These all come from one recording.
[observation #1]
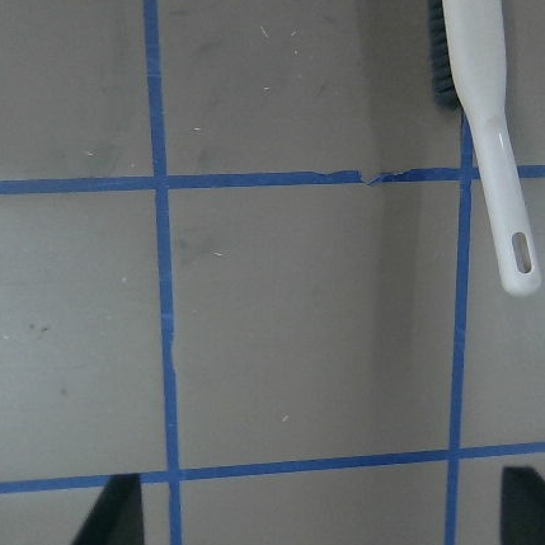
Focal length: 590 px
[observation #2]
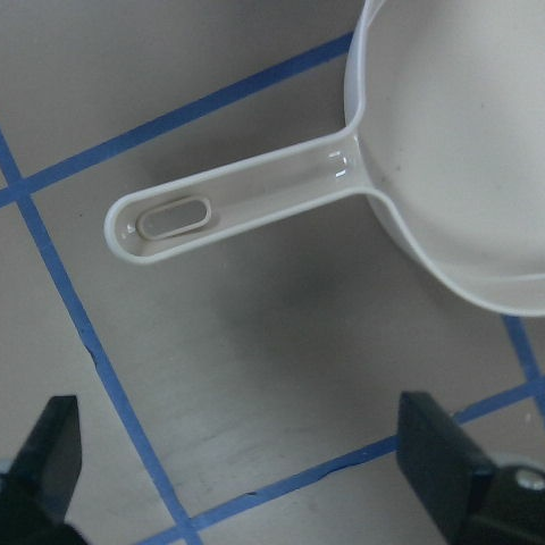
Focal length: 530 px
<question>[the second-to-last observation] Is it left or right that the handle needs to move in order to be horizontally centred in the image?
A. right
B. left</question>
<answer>B.</answer>
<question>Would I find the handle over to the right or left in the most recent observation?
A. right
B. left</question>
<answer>B.</answer>
